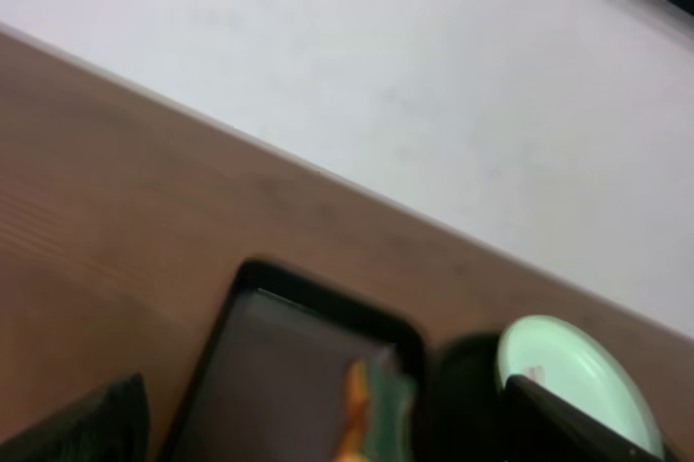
Question: Quick check: fingertips to the sponge at [361, 415], along the approach axis, how far?
Answer: roughly 17.8 centimetres

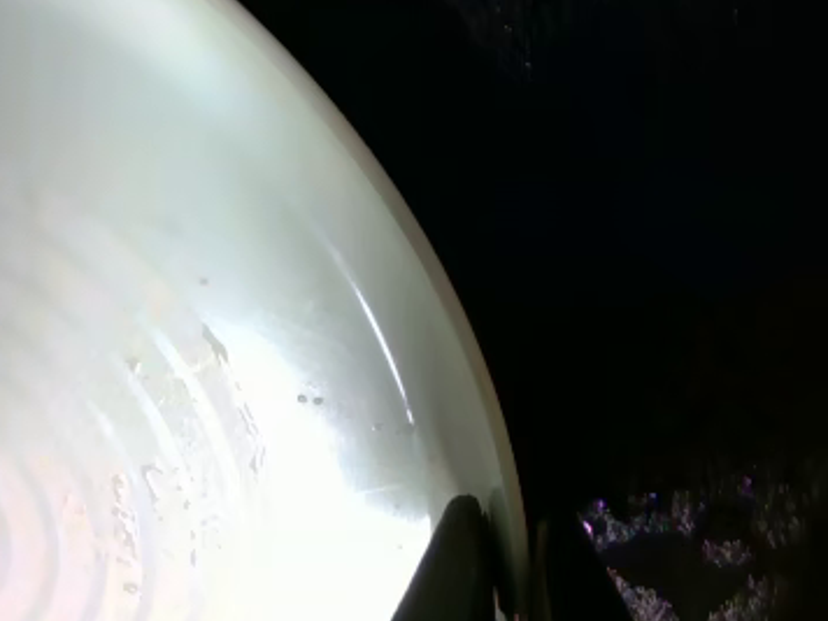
Question: Quick check: fingertips to the plate at [56, 326], along the approach axis, how far?
Answer: roughly 1.5 centimetres

